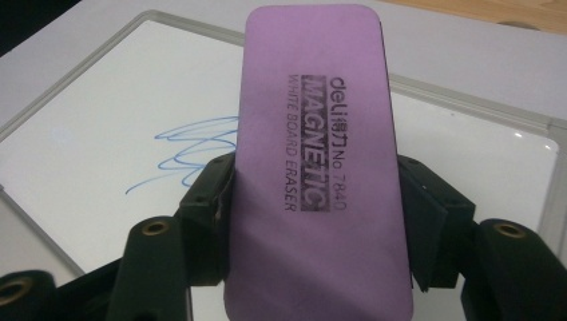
does pixel (138, 46) sit further than 70 centimetres away from the lens
A. No
B. Yes
Answer: A
does pixel (365, 270) sit further than 5.4 centimetres away from the lens
A. No
B. Yes
Answer: B
does pixel (296, 273) sit further than 4.7 centimetres away from the lens
A. Yes
B. No
Answer: A
